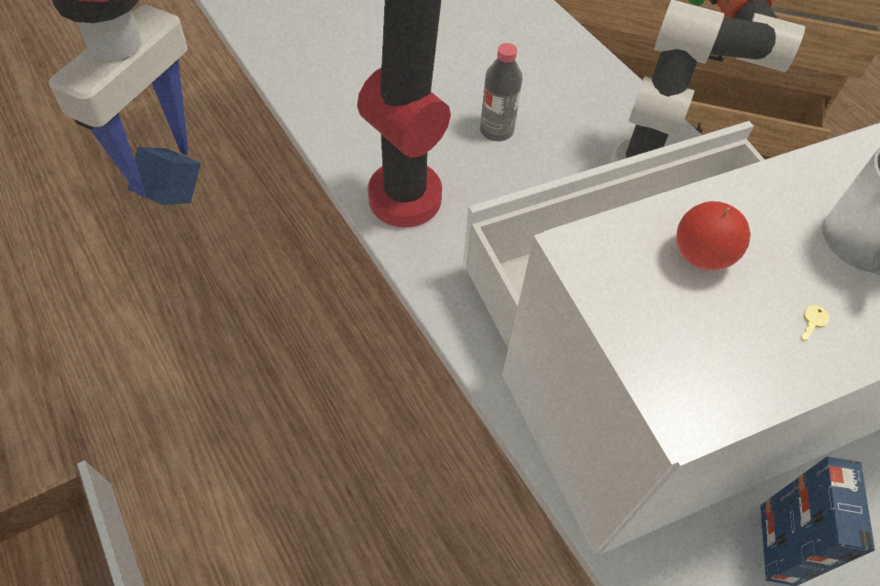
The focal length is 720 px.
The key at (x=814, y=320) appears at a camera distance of 0.685 m.
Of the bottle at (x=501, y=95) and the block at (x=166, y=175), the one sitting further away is the bottle.
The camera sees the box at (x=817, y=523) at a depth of 0.762 m.
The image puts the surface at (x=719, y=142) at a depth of 1.067 m.
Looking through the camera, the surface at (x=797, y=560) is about 0.791 m away.
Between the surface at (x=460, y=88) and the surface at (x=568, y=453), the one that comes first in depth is the surface at (x=568, y=453).
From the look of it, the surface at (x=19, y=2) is 2.581 m from the camera.
